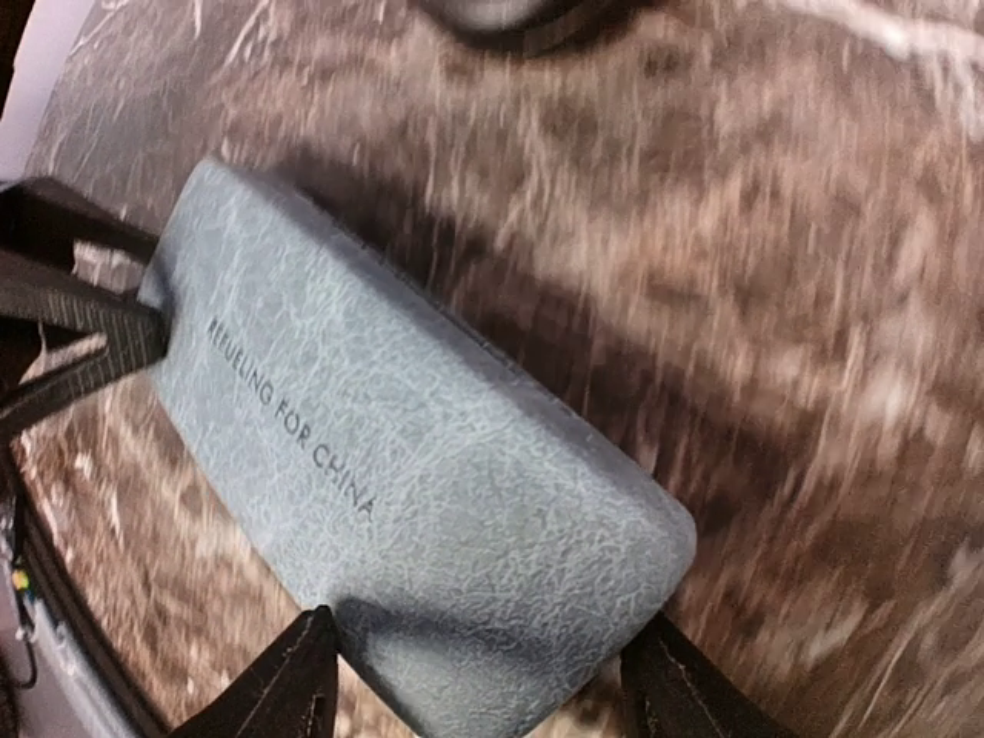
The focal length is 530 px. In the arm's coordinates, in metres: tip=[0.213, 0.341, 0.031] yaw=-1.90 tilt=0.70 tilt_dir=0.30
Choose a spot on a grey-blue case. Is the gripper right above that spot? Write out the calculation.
Grey-blue case: pixel (418, 491)
Where the gripper would land: (479, 637)
Error right in the image ~ -0.004 m
Error up in the image ~ 0.031 m
Image right, in the arm's axes = (cos(yaw), sin(yaw)) = (cos(-1.90), sin(-1.90)) = (-0.323, -0.946)
Image up, in the arm's axes = (-sin(yaw), cos(yaw)) = (0.946, -0.323)
Move = error right * image right + error up * image up = -0.004 * (-0.323, -0.946) + 0.031 * (0.946, -0.323) = (0.031, -0.006) m
Target = tip + move = (0.213, 0.341) + (0.031, -0.006) = (0.244, 0.335) m
Distance to move = sqrt(0.031**2 + (-0.006)**2) = 0.032 m
Lined up (within 0.02 m)? 0.032 >= 0.02, so no
